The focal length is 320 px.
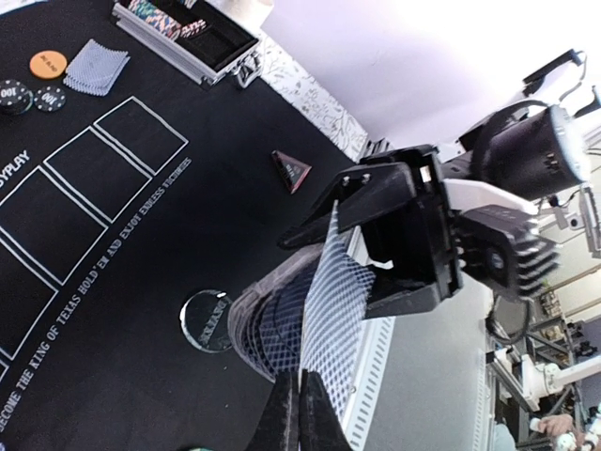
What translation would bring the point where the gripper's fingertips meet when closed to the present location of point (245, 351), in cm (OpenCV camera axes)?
(-2.2, 0.3, 3.3)

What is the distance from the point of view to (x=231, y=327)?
0.13m

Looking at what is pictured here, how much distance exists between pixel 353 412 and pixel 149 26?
580 mm

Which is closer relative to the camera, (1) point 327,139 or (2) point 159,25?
(2) point 159,25

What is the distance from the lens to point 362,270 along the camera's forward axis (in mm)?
184

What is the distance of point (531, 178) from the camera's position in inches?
6.69

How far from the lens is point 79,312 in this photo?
0.21 meters

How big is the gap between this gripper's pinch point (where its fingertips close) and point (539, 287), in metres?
0.10

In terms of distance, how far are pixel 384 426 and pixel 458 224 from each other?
343mm

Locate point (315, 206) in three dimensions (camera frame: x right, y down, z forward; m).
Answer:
(0.010, -0.009, 0.195)

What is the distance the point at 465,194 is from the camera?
16.7 cm

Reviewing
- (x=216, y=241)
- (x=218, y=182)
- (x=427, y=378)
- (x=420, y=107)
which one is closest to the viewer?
(x=216, y=241)

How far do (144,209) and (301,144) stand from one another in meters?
0.30

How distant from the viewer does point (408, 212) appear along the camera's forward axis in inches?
7.16

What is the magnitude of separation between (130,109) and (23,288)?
0.770 feet

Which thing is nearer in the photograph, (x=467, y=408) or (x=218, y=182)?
(x=218, y=182)

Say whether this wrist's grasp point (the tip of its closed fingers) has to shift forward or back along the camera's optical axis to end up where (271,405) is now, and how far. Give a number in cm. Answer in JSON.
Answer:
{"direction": "back", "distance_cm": 2.2}

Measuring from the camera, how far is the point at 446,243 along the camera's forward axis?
18.1 centimetres

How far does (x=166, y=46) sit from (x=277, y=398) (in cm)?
46.6

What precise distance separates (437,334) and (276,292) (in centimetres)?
52.3

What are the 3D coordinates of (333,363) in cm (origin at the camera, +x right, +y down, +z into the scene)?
(1.4, 5.4, 11.5)

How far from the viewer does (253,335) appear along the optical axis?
0.398 ft

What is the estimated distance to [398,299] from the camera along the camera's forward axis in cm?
17.4

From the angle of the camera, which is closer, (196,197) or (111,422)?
(111,422)

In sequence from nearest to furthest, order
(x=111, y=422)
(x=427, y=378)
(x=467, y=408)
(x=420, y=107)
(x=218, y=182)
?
(x=111, y=422) → (x=218, y=182) → (x=427, y=378) → (x=467, y=408) → (x=420, y=107)

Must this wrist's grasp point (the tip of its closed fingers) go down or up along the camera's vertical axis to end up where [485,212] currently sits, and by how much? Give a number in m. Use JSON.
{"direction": "up", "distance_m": 0.056}

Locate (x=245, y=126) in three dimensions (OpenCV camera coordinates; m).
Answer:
(-0.076, -0.139, 0.450)
